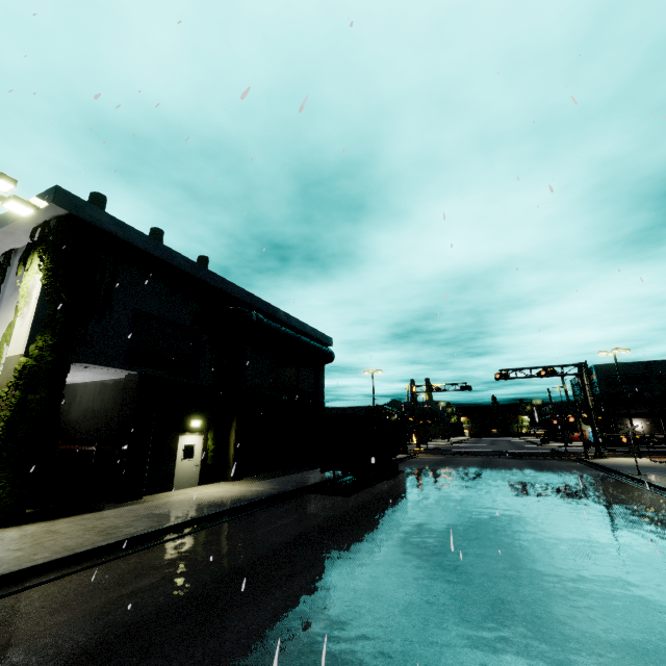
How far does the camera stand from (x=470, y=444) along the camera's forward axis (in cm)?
6612

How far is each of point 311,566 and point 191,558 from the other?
2887 millimetres

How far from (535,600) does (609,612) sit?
3.42 ft

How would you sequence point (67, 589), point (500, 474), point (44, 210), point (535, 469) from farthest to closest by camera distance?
point (535, 469) → point (500, 474) → point (44, 210) → point (67, 589)

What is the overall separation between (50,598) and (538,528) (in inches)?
471

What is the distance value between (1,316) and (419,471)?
24240mm

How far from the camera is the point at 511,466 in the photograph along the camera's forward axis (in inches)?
1048

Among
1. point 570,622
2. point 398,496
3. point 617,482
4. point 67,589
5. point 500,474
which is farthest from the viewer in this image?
point 500,474

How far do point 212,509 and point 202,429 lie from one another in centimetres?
618

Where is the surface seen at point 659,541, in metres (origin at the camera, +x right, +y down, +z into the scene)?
(8.56, 5.47, 8.73)

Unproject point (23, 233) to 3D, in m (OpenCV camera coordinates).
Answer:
(-11.91, -3.82, 12.81)

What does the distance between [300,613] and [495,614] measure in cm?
314

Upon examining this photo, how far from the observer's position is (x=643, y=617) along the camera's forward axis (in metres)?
5.22

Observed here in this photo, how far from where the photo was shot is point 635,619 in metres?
5.17

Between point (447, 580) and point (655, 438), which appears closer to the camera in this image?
point (447, 580)

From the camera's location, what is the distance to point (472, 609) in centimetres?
550

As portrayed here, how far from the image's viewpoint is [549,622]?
510 cm

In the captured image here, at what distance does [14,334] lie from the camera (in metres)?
10.9

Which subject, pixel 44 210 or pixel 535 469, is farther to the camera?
pixel 535 469

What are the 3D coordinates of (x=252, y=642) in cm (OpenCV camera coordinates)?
(-113, 434, 467)

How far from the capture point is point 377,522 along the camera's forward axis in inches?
420

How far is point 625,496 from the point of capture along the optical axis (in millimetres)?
14516

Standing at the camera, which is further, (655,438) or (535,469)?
(655,438)
